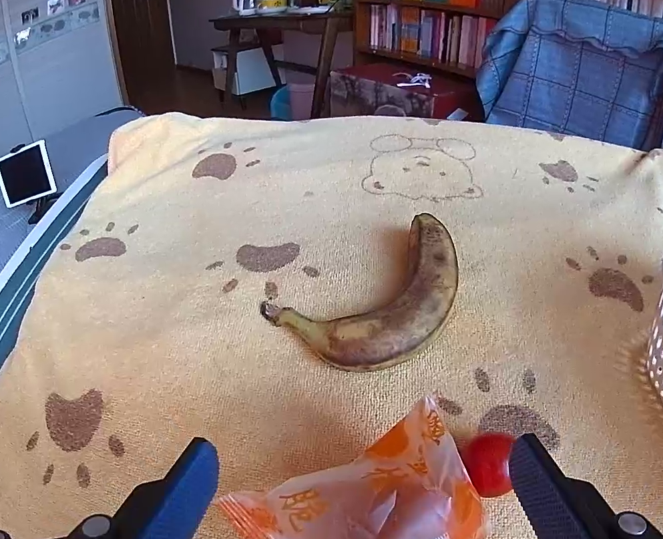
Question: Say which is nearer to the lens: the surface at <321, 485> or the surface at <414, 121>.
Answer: the surface at <321, 485>

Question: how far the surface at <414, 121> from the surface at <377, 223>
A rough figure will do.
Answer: about 171 millimeters

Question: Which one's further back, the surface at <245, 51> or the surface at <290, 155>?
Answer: the surface at <245, 51>

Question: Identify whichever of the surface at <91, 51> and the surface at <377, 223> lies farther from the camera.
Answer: the surface at <91, 51>

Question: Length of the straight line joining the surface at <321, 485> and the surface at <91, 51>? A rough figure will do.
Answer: about 3631 millimeters

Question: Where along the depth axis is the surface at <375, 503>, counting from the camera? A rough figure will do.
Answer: about 108 millimeters

